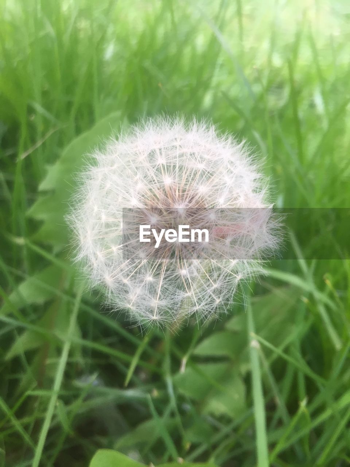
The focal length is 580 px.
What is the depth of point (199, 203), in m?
0.12
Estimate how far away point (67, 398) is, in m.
0.13
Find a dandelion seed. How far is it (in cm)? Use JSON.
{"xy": [170, 201], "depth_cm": 12.2}
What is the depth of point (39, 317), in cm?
13.4
